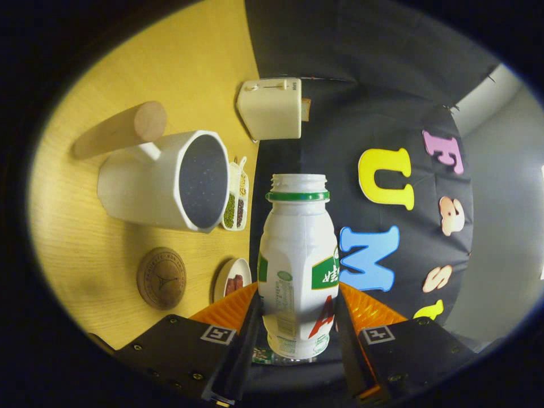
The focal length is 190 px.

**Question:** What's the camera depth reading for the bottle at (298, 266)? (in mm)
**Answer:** That's 93 millimeters.

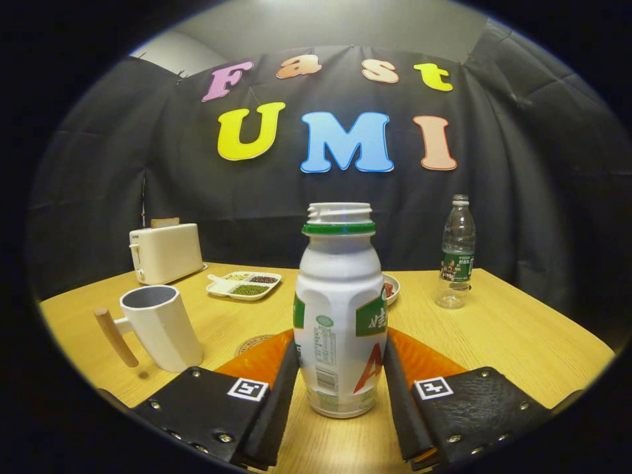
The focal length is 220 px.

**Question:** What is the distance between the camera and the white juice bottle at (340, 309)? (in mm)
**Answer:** Looks like 94 millimeters.

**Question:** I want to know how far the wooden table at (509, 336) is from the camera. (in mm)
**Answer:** Looks like 176 millimeters.

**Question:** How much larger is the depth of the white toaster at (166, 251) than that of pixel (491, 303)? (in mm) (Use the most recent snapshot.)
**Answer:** It's 179 millimeters farther away.

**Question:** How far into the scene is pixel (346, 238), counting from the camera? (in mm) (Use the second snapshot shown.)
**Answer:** Roughly 99 millimeters.

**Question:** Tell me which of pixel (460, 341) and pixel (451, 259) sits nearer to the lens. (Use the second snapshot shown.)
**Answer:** The nearer one is pixel (460, 341).

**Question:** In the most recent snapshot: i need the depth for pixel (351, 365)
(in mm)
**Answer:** 96 millimeters or so.

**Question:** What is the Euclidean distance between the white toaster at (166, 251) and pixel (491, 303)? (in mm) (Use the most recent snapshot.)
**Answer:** 757 millimeters or so.

